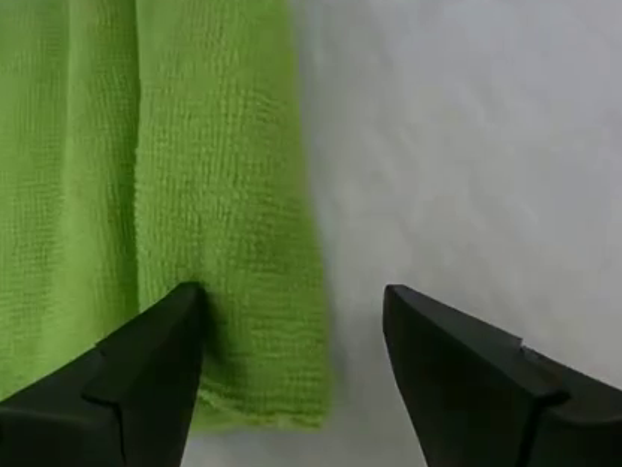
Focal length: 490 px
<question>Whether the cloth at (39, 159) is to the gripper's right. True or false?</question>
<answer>false</answer>
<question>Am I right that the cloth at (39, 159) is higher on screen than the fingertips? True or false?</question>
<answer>true</answer>
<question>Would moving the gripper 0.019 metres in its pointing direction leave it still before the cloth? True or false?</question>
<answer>true</answer>
